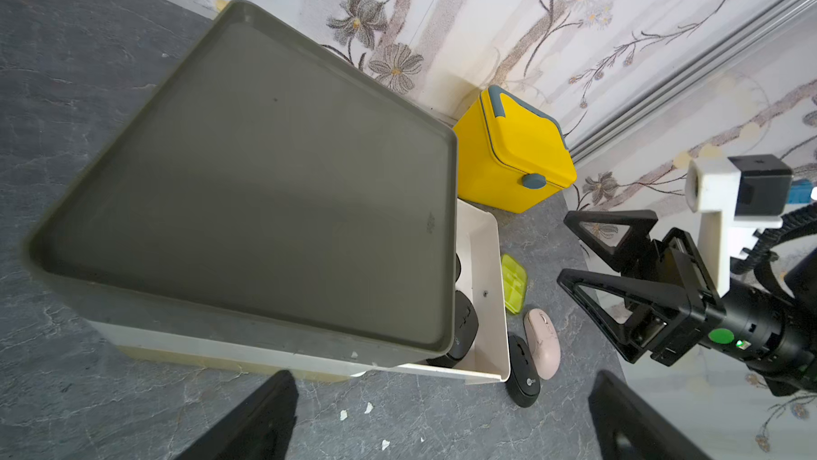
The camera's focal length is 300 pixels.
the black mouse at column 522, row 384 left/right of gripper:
Right
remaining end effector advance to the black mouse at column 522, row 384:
24.2 cm
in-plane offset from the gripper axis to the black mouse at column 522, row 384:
Right by 12.6 cm; down by 33.9 cm
